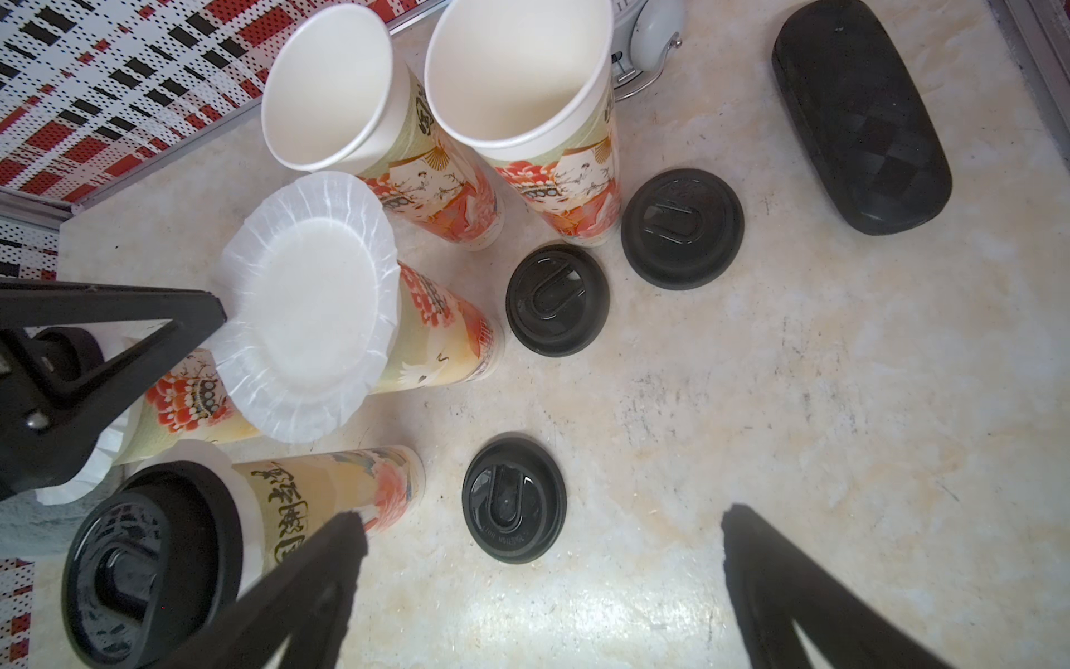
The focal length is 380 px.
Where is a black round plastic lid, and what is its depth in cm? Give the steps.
Position in the image: (559, 289)
Opposite edges: (533, 350), (582, 250)
Apparent size = √((582 - 533)² + (350 - 250)²) = 111 px
Actual size ≈ 8.7 cm
Distance = focal length × actual size / apparent size = 380 × 8.7 / 111 = 29.8 cm
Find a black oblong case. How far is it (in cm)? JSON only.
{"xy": [856, 107], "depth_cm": 24.1}
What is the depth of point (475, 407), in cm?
33.4
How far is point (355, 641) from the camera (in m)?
0.340
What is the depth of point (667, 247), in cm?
28.3
